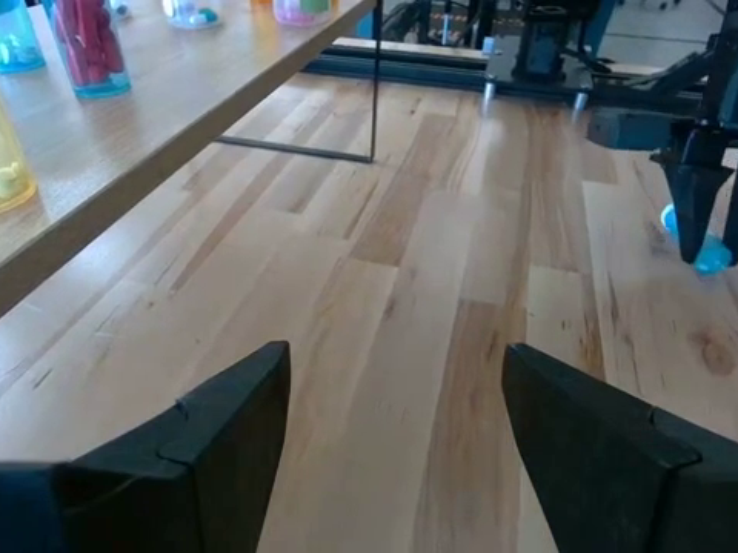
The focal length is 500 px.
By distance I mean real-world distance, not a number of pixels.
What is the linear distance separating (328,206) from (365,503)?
252 millimetres

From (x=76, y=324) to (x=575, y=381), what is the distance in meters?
0.31

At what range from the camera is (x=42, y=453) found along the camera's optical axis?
0.774ft

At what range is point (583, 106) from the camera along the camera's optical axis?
0.59 metres

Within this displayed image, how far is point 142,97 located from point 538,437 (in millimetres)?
194

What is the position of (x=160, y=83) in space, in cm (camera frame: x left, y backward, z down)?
(9.0, -21.4, -8.4)

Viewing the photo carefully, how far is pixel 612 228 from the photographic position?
15.77 inches

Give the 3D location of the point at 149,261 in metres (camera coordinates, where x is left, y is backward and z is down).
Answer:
(0.156, -0.352, -0.010)

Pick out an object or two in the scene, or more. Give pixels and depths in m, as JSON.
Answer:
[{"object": "shelf", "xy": [97, 169], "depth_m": 0.152}]

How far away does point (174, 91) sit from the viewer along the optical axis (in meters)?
0.21

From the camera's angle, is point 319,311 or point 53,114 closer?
point 53,114

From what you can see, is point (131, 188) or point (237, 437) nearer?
point (237, 437)

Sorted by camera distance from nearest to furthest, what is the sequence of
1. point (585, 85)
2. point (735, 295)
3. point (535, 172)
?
point (735, 295), point (535, 172), point (585, 85)

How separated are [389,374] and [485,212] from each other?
0.19 m

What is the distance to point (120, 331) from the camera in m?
0.30

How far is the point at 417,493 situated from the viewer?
0.23 m

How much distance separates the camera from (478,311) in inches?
12.73

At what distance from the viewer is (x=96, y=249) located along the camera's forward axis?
14.20 inches
